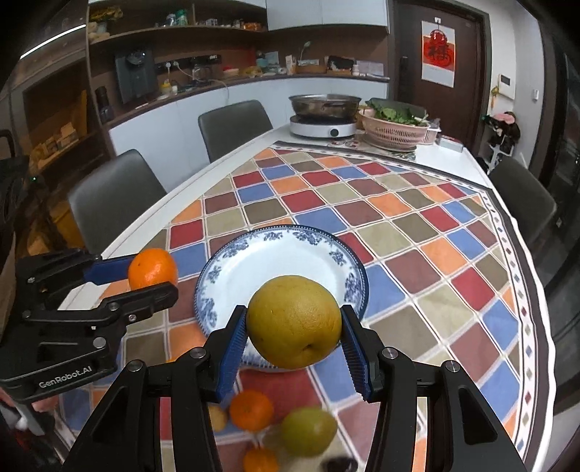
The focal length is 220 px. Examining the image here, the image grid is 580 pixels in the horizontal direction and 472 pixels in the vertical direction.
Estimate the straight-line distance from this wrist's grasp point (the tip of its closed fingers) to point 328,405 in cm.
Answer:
12.7

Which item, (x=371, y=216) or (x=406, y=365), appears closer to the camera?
(x=406, y=365)

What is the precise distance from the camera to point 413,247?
12.49 inches

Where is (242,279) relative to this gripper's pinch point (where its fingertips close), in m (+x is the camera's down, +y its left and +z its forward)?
(0.003, 0.069, 0.162)

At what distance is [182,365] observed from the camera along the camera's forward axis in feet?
0.216

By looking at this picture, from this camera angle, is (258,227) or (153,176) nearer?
(258,227)

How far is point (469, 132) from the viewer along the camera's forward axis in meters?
1.447

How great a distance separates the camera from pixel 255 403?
0.515 ft

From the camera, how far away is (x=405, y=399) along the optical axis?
0.050m

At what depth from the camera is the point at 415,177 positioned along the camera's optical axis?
1.606ft

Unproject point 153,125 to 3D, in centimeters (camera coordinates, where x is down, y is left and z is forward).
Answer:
(-58.5, 65.4, 77.4)

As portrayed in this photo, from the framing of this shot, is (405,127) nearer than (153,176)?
Yes

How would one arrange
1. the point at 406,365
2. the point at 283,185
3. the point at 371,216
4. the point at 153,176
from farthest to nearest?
the point at 153,176 > the point at 283,185 > the point at 371,216 > the point at 406,365

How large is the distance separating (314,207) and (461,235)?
0.290m

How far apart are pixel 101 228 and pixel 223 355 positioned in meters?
0.859

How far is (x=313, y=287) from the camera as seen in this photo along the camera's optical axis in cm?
10.6

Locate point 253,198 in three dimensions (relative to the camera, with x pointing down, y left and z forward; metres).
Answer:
(-0.107, 0.082, 0.445)

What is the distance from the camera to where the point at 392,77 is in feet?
4.505

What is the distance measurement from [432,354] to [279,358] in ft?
0.668

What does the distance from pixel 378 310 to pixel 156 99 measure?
155.1 centimetres

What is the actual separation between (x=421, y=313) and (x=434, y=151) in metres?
0.724

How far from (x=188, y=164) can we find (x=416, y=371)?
1274 millimetres

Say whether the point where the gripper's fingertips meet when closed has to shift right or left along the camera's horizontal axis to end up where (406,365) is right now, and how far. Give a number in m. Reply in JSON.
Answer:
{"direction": "right", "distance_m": 0.039}

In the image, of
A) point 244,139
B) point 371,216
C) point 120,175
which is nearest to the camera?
point 371,216

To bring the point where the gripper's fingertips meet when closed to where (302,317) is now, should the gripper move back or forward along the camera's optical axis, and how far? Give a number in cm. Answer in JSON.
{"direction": "back", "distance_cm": 3.4}

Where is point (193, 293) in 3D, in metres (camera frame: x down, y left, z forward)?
(0.059, 0.138, 0.282)

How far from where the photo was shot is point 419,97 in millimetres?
1517
